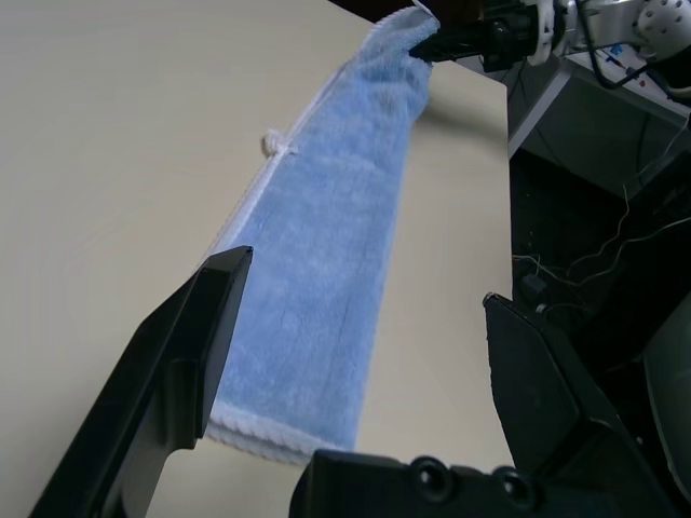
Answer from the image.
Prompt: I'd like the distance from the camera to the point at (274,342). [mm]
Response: 239 mm

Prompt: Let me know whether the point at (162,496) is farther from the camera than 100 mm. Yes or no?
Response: Yes

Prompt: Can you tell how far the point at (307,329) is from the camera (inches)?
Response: 9.9 in

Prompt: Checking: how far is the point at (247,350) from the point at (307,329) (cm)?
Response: 3.7 cm

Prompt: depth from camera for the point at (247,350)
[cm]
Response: 23.1 cm

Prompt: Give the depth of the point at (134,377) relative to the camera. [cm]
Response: 7.0 cm

